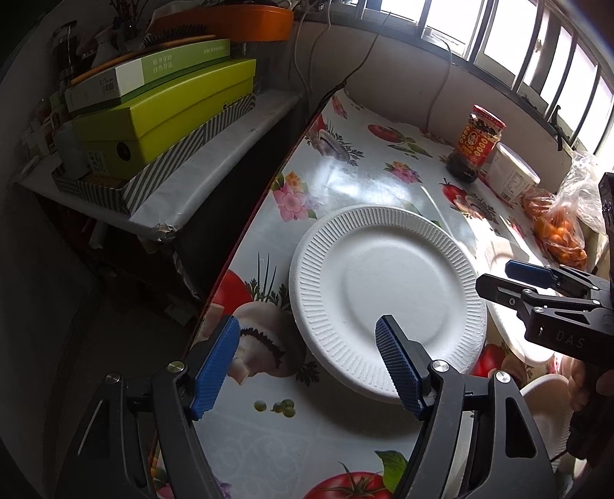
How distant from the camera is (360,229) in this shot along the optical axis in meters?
0.206

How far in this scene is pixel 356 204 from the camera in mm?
237

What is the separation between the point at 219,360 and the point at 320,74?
1.872 ft

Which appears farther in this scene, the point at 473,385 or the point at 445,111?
the point at 445,111

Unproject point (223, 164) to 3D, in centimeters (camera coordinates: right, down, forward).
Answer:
(-10.1, -11.5, 26.4)

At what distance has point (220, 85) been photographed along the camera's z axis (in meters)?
0.248

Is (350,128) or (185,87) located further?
(350,128)

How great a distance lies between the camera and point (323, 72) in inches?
16.23

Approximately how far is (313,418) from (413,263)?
15.3cm

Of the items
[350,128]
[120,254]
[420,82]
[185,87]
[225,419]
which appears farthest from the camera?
[120,254]

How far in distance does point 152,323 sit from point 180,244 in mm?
629

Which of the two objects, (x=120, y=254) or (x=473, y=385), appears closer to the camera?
(x=473, y=385)

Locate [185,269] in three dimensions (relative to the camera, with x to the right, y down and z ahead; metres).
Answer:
(-0.164, 0.016, 0.295)

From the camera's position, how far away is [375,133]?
36.4 centimetres

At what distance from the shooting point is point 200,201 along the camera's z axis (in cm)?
23.3

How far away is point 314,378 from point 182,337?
69.7 centimetres

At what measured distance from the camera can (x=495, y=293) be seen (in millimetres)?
130

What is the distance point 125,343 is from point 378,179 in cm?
88.8

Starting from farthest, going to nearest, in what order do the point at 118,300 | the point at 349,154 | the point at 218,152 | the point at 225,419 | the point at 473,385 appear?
the point at 118,300 → the point at 349,154 → the point at 218,152 → the point at 225,419 → the point at 473,385

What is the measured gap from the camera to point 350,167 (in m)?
0.279

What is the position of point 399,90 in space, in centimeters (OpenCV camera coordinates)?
(21.3, -38.0, 40.4)

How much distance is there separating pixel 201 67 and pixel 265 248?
282 mm

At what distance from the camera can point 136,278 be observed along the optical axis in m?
0.445
